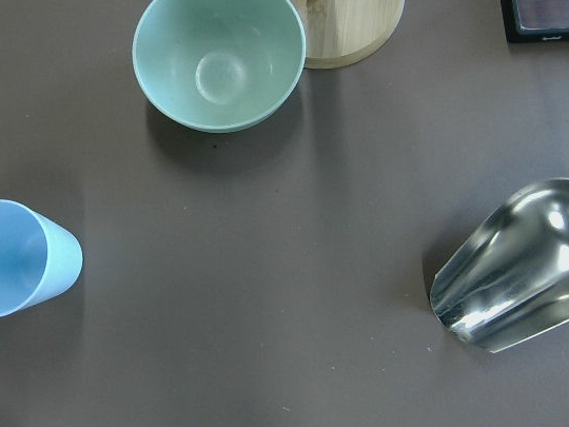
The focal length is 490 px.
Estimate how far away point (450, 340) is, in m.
0.379
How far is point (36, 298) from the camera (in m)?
0.329
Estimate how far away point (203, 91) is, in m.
0.424
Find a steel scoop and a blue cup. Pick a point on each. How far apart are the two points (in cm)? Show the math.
Steel scoop: at (518, 278), depth ~ 36.6 cm
Blue cup: at (6, 258), depth ~ 38.9 cm
Gap across the image ~ 39.7 cm
Depth gap = 38.9 - 36.6 = 2.3 cm
Straight-line distance = sqrt(gap across the image**2 + depth gap**2) = sqrt(39.7**2 + 2.3**2) = 39.8 cm
